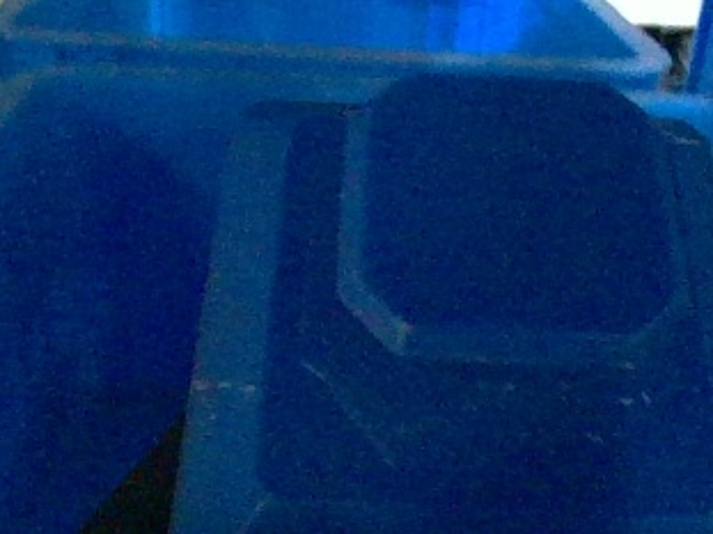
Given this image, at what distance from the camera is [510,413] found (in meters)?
0.063

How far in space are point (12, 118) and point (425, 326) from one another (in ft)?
0.989

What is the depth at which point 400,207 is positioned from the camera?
0.226 feet

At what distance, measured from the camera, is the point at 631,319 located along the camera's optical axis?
0.066 metres

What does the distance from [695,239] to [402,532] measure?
3.1 centimetres

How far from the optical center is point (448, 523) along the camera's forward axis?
2.43 inches

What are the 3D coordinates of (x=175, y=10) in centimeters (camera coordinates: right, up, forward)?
(-15.3, 21.7, 77.6)

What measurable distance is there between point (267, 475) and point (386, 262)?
0.017 meters

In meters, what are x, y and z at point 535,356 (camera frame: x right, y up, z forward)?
(0.012, -0.006, 0.064)

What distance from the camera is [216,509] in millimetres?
62

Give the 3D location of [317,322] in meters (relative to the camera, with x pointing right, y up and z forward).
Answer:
(-0.003, -0.004, 0.065)

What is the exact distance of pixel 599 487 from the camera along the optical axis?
2.43 inches

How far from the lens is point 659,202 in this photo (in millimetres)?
71

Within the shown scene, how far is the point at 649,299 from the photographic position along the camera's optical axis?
6.7cm

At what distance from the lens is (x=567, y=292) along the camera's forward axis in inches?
2.60

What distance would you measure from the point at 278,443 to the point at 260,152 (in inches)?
0.94
